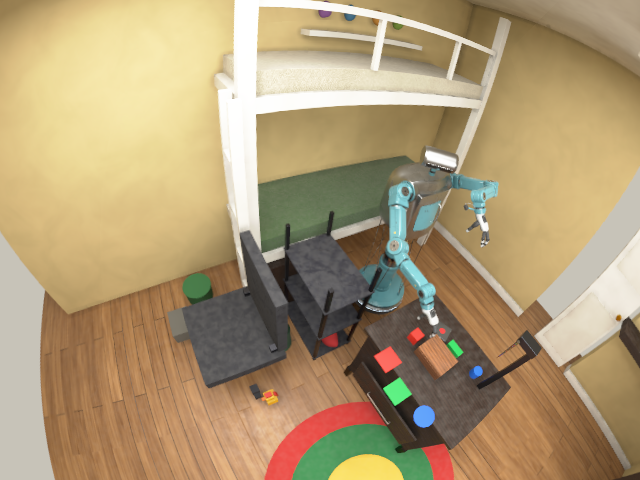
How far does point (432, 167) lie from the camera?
4.569 feet

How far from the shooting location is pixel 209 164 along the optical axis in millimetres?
1870

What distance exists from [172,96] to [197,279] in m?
1.525

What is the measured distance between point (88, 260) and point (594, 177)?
424.1 cm

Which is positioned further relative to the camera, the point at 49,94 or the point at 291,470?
the point at 291,470

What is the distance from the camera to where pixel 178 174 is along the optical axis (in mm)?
1785

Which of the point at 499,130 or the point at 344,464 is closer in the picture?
the point at 344,464

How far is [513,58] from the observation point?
1.734 meters

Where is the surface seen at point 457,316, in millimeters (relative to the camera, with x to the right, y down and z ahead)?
(1356, 755, 2462)

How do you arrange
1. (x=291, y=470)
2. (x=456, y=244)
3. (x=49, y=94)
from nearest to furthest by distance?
(x=49, y=94) < (x=291, y=470) < (x=456, y=244)

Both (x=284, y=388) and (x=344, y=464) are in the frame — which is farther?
(x=284, y=388)

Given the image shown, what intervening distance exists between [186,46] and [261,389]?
235.1 centimetres

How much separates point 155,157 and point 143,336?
1489 millimetres

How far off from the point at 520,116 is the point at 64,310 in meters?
4.706

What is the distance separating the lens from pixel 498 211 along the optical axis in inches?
98.10

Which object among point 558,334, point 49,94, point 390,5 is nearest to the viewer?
point 49,94

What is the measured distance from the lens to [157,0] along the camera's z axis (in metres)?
0.934

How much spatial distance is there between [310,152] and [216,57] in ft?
3.666

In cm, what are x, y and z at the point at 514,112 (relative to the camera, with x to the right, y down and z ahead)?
(180.7, -118.4, 197.0)

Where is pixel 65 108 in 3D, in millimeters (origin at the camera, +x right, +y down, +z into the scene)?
(-1495, -772, 1024)

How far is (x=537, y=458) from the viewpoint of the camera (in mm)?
1389

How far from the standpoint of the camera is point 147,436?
4.641 ft

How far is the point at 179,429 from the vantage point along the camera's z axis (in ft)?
4.981
